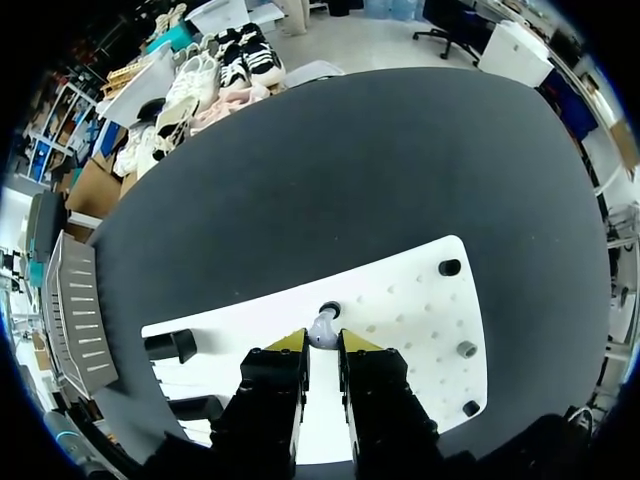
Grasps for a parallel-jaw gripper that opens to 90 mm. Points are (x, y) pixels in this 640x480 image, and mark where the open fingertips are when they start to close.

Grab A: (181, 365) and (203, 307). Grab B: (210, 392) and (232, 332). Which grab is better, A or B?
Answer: A

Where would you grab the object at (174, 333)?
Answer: [[183, 303], [210, 378]]

